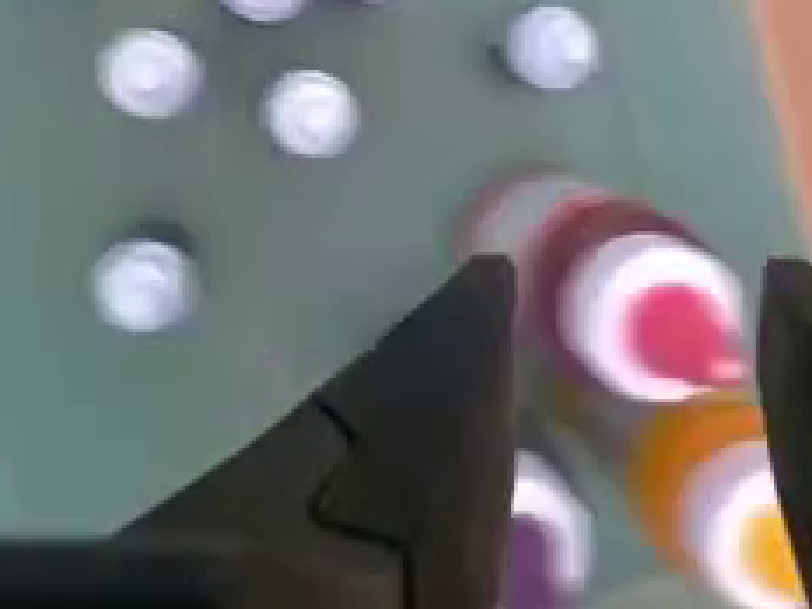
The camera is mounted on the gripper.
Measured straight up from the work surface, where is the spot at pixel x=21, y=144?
0.0 cm
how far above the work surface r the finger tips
17.2 cm
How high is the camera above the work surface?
27.4 cm
